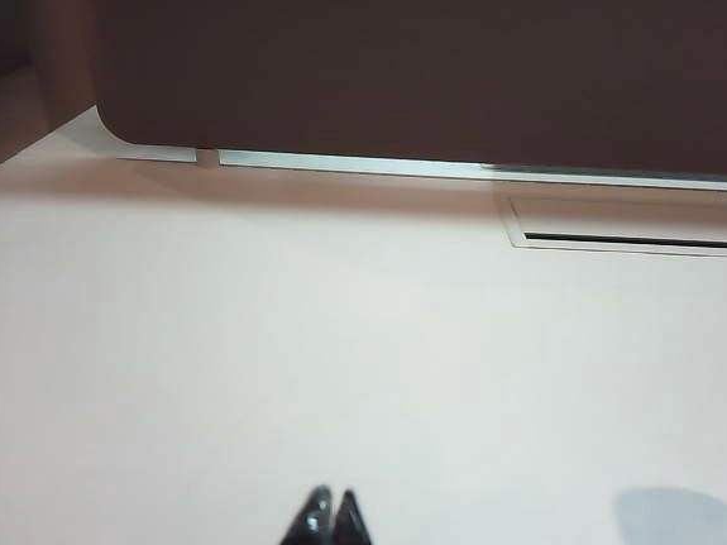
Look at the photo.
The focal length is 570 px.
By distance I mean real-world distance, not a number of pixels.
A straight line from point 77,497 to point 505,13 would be 48.4 centimetres long.
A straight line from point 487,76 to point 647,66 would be 14.8 centimetres long.
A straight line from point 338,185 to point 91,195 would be 23.2 centimetres long.
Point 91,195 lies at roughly 55.5 centimetres from the camera.
